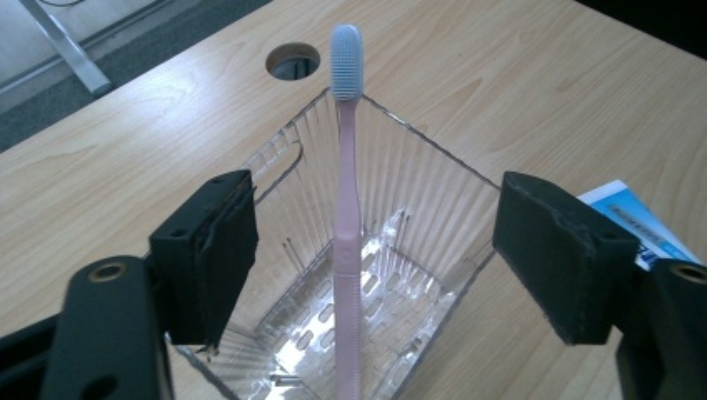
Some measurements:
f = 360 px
> Is the gap between the camera and the point at 234,77 smaller than 60 centimetres? Format: JSON
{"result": true}
> How far is the point at 325,60 from where the picture was taken in cm? Format: JSON
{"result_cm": 32.1}
> does the point at 489,170 exceed 11 centimetres in distance from the camera
Format: JSON
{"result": true}
> Depth-wise, how much farther is the point at 229,87 than the point at 609,234 in cm? Format: JSON
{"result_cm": 23.7}
> What's the camera depth reading for the point at 621,25 in cm? Format: JSON
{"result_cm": 33.2}
